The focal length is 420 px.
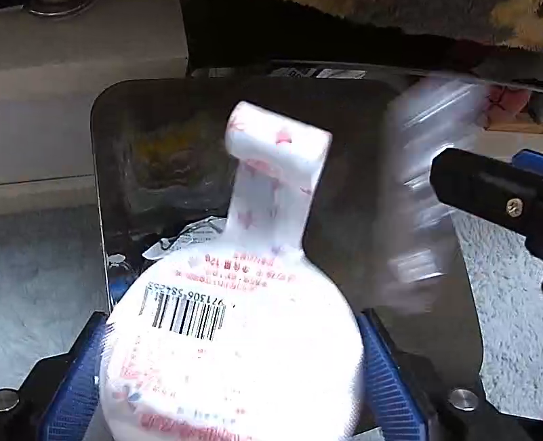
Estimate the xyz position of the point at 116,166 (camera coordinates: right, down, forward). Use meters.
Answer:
(-0.071, -0.025, 0.183)

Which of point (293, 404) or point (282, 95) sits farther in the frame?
point (282, 95)

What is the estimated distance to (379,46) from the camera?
0.280m

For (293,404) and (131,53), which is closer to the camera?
(293,404)

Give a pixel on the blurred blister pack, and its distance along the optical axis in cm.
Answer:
[418,195], 23.2 cm

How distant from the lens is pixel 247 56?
0.817 ft

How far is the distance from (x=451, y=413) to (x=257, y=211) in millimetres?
65

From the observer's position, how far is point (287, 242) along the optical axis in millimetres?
105

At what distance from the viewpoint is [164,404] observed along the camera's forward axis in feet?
0.290

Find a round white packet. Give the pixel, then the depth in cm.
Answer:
[235,384], 9.1 cm

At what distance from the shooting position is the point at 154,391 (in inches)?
3.51

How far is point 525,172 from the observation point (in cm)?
10.2

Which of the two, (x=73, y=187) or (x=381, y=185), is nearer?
(x=381, y=185)

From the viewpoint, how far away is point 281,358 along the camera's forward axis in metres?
0.095

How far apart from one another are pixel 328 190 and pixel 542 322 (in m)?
0.547

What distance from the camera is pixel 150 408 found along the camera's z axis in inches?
3.47

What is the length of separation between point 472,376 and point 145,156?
8.27 inches

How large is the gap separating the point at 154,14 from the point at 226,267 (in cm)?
19.2

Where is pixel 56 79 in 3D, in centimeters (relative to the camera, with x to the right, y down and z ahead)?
(-12.2, -8.1, 20.6)
